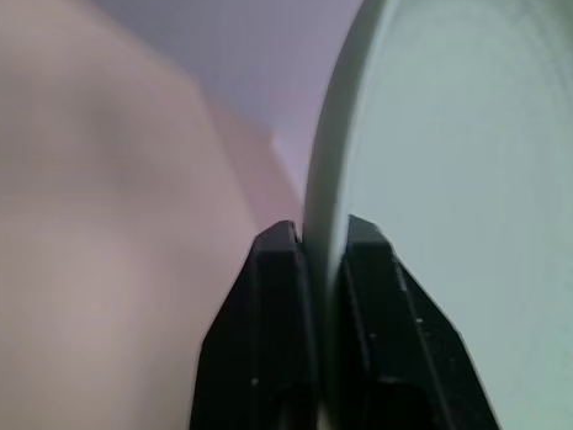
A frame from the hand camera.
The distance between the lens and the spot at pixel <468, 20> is 139mm.
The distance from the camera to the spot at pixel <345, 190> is 75mm.
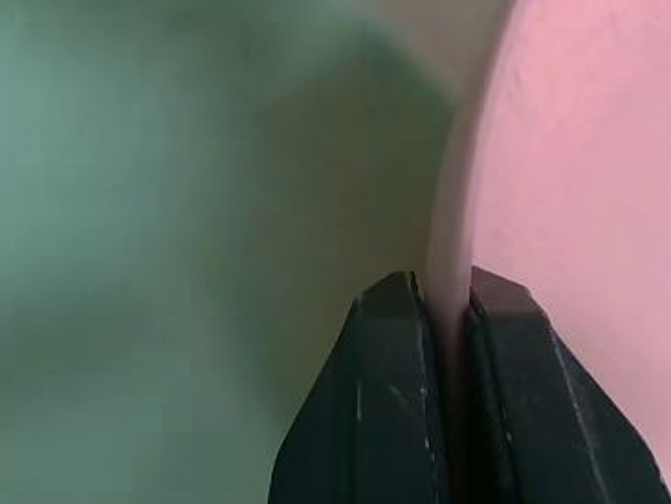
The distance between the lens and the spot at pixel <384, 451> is 65mm.
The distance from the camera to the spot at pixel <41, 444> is 112mm.
